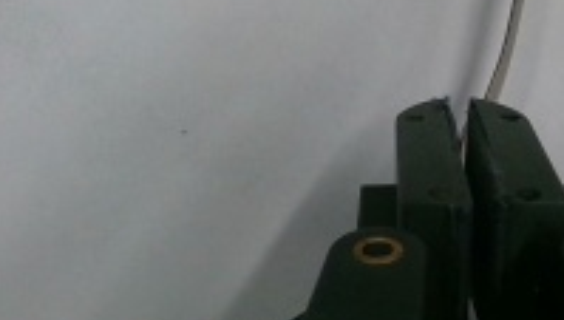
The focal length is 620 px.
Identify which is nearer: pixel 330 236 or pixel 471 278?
pixel 471 278

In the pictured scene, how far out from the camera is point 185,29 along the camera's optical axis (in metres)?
0.145

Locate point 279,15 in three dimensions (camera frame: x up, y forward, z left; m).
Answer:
(0.033, 0.143, 0.000)

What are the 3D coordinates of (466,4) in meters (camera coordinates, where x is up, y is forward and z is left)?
(0.037, 0.138, -0.043)

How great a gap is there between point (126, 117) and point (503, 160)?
0.085m

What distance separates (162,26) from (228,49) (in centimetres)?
1.6

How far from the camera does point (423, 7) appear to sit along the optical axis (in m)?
0.140

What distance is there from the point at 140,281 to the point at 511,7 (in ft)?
0.328

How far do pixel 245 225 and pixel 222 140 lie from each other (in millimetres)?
19

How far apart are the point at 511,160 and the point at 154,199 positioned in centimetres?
7.6

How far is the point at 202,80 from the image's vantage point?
0.140 metres

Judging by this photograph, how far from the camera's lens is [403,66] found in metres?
0.135

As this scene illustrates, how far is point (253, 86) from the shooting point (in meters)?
0.138

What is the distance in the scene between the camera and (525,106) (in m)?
0.128

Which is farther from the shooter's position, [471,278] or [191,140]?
[191,140]

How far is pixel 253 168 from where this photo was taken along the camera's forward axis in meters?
0.132

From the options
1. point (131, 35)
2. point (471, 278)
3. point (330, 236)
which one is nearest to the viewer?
point (471, 278)

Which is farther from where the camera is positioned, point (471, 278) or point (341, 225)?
point (341, 225)

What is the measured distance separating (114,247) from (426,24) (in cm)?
8.1

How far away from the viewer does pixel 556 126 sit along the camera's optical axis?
0.413 ft

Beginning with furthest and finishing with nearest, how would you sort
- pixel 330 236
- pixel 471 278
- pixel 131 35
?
pixel 131 35, pixel 330 236, pixel 471 278

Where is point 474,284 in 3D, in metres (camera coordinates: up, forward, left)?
(-0.017, 0.083, -0.027)

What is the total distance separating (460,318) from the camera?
0.077m
